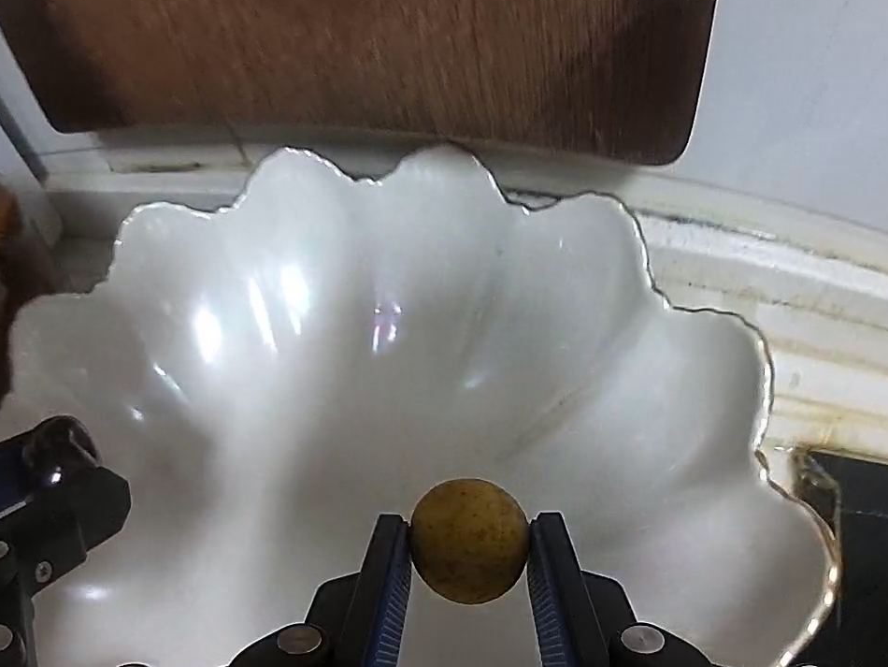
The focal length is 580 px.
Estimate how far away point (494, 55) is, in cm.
13.4
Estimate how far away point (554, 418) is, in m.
0.199
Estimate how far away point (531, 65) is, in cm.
13.3
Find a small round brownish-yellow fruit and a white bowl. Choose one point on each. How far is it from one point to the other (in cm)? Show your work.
Small round brownish-yellow fruit: at (467, 540), depth ≈ 10.8 cm
White bowl: at (307, 354), depth ≈ 22.2 cm
Offset across the image ≈ 7.5 cm
Depth offset = 22.2 − 10.8 = 11.4 cm
Straight-line distance = √(offset across the image² + depth offset²) = √(7.5² + 11.4²) = 13.6 cm
